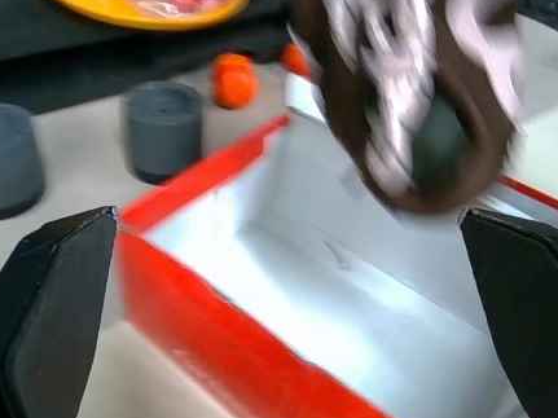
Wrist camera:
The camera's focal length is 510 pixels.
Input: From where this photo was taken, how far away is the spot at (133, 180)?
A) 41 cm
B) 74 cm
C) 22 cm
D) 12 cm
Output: A) 41 cm
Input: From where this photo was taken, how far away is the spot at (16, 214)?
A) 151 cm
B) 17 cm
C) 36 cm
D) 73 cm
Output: C) 36 cm
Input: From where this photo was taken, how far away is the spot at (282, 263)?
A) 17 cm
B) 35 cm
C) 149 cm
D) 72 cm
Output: B) 35 cm
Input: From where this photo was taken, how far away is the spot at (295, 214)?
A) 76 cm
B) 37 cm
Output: B) 37 cm
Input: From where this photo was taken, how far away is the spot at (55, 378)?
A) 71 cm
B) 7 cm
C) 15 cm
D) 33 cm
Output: B) 7 cm
